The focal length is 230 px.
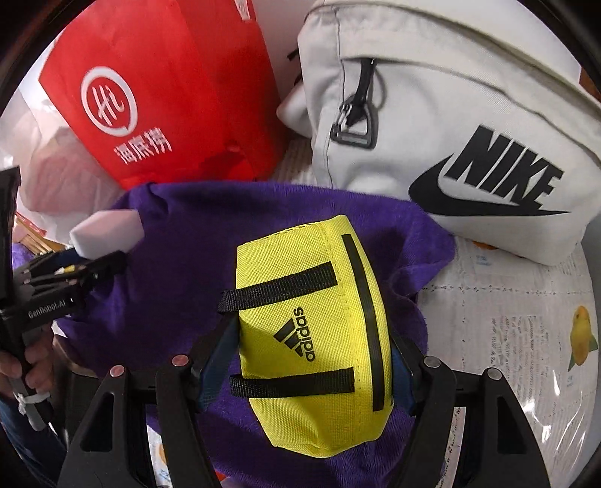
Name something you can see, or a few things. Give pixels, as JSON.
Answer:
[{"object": "fruit-printed plastic table cover", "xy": [526, 338]}]

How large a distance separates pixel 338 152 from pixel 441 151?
0.071 meters

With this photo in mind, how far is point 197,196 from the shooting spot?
206mm

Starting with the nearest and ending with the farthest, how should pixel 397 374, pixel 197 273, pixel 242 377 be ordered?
pixel 397 374 < pixel 242 377 < pixel 197 273

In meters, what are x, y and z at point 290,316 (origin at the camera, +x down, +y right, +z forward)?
(0.026, -0.006, 0.095)

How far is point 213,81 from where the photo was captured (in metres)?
0.118

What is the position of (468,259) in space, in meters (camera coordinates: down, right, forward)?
(0.003, 0.135, 0.156)

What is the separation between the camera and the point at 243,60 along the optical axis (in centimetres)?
13.8

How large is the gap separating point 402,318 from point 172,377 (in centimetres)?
11.4

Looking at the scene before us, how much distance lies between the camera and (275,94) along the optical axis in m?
0.204

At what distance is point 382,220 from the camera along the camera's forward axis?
0.498ft

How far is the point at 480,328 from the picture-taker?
0.130 m

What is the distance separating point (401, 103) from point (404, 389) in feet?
0.485

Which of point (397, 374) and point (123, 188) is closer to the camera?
point (397, 374)

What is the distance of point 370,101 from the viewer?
0.120 meters

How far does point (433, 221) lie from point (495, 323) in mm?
97

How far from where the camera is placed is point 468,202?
0.409 ft

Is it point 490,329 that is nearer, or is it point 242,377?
point 242,377
